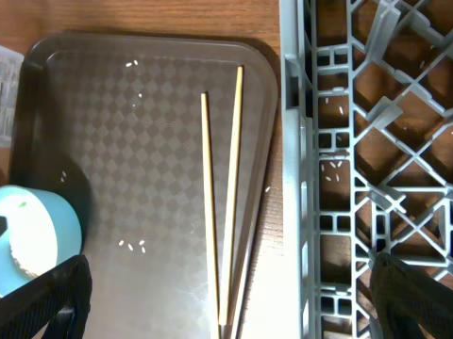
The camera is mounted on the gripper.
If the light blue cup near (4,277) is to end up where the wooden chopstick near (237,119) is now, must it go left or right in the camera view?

right

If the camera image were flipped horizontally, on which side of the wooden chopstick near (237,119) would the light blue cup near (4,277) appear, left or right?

right

